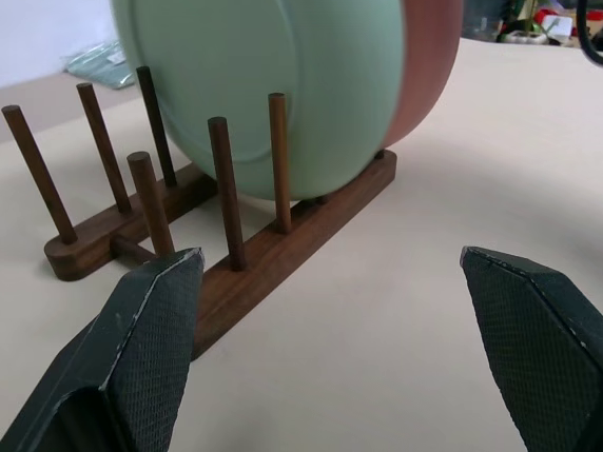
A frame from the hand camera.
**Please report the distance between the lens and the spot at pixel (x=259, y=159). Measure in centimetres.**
Approx. 23 cm.

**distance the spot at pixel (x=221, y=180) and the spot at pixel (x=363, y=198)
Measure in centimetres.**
Approx. 13 cm.

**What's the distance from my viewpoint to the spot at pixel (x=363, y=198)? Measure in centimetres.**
Approx. 29 cm.

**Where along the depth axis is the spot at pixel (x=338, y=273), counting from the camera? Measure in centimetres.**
Approx. 24 cm.

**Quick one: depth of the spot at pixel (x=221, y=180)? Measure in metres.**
Approx. 0.19 m.

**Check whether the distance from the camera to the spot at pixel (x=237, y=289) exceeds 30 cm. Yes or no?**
No.

